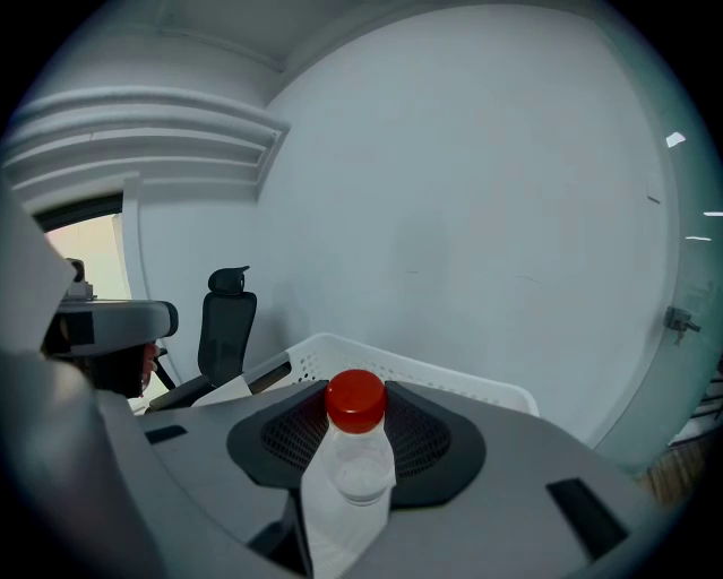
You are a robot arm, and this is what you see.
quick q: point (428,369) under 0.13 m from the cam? No
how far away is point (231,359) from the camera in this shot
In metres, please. Approximately 0.701 m
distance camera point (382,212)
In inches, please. Approximately 27.5 in
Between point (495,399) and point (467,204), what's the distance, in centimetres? Approximately 60.4 cm
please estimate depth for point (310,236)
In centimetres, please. Approximately 96.2 cm
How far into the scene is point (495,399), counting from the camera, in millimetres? Approximately 174 mm
